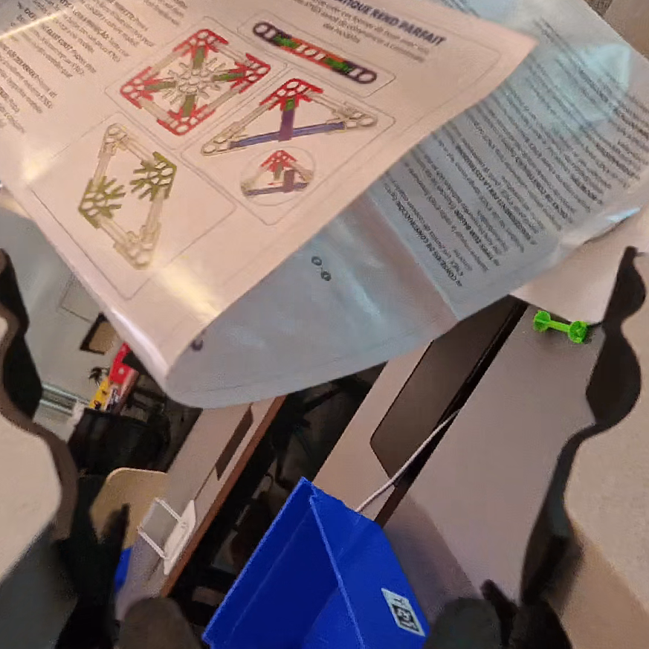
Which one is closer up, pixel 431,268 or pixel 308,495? Pixel 431,268
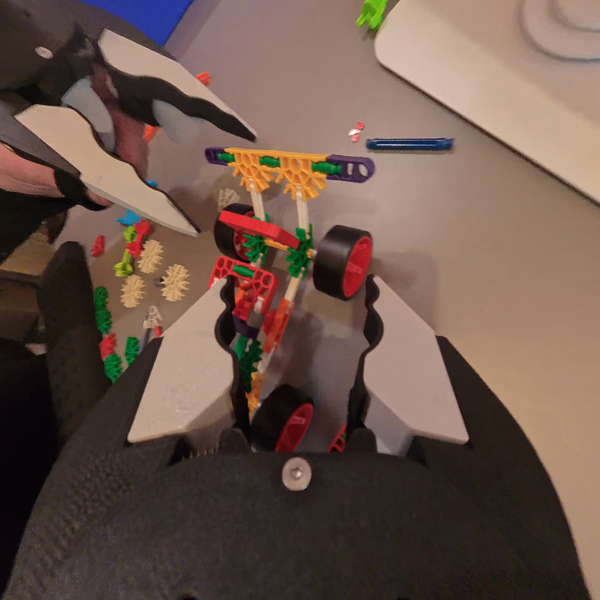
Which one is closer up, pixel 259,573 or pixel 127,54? Pixel 259,573
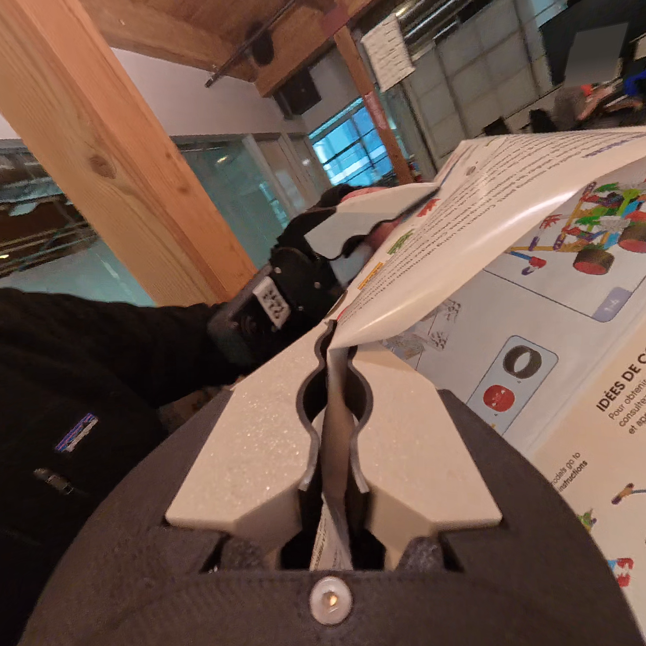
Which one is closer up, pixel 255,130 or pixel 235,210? Pixel 235,210
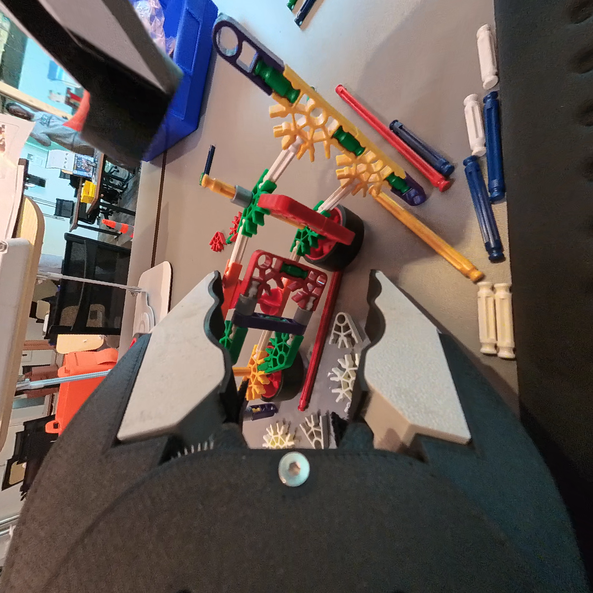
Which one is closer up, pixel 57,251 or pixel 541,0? Pixel 541,0
